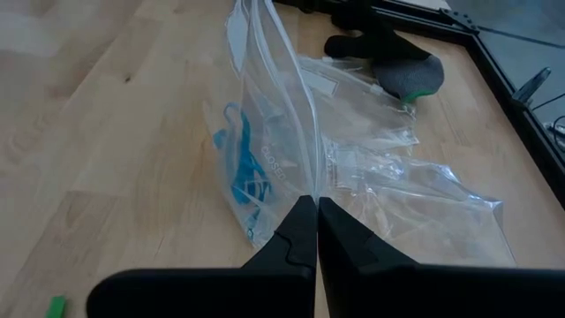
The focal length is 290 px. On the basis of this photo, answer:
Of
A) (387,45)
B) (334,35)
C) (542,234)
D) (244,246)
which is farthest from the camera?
(334,35)

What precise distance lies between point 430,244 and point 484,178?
0.400 feet

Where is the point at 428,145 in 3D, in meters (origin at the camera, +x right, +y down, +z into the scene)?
(0.163, -0.017, 0.325)

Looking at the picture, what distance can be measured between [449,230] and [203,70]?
0.30 meters

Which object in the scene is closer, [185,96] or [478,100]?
[185,96]

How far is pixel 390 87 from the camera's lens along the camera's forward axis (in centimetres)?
35.5

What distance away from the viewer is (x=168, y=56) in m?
0.33

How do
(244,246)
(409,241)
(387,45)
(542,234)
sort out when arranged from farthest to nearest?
(387,45)
(542,234)
(409,241)
(244,246)

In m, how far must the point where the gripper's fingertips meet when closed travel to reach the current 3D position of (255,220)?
0.12

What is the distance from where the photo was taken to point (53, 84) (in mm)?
272

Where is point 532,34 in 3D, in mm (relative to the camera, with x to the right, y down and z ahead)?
(2215, -1129, 2545)

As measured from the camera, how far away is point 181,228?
215 millimetres

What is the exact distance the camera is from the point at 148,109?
0.907 feet

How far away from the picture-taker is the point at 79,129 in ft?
0.81

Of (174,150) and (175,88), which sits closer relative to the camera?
(174,150)

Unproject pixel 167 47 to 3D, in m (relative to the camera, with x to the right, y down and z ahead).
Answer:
(-0.139, -0.134, 0.338)

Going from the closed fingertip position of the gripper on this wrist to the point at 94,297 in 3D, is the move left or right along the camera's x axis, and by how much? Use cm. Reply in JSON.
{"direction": "left", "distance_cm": 3.6}

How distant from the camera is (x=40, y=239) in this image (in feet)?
0.63

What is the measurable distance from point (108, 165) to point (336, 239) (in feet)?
0.74

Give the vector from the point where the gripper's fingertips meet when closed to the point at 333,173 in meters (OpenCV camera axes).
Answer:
(0.035, -0.006, 0.165)

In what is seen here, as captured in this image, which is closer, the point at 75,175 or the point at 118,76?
the point at 75,175

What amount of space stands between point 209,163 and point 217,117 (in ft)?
0.19

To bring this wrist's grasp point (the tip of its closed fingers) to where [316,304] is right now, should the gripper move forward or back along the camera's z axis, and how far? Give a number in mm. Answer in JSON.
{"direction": "forward", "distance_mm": 93}

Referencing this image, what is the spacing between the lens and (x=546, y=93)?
1944 millimetres

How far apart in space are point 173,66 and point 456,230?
13.16 inches

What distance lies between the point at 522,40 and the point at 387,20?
2.81m

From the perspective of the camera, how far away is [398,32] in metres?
0.48
